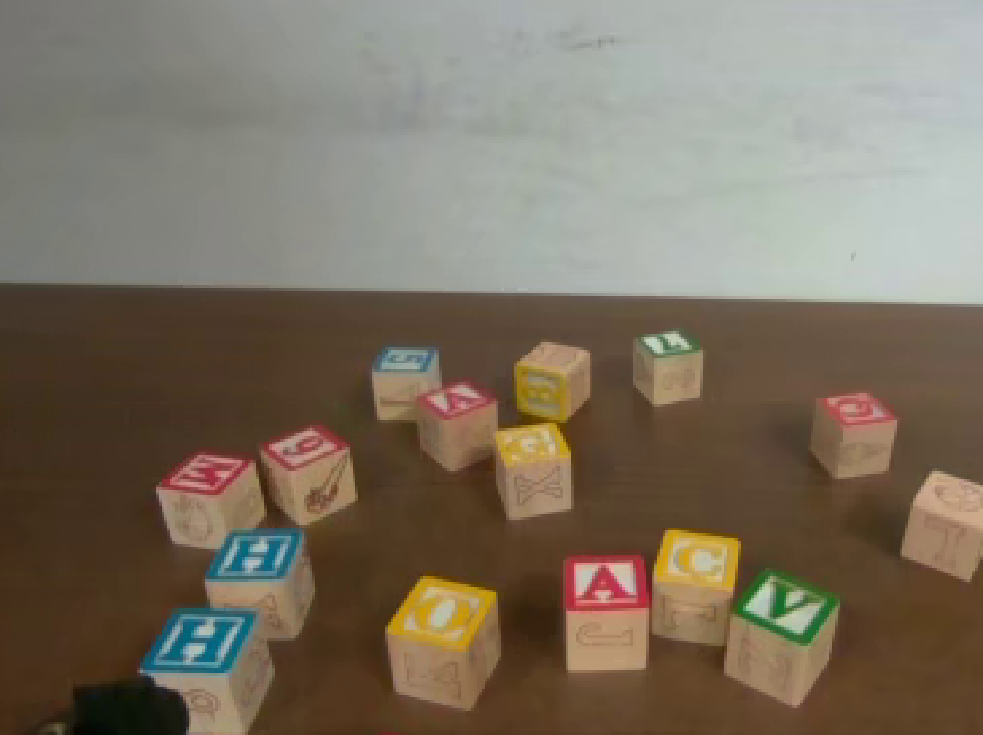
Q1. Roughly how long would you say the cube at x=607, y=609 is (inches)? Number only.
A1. 1.6

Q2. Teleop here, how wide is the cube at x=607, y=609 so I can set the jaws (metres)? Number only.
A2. 0.028

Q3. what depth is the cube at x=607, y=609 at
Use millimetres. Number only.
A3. 310

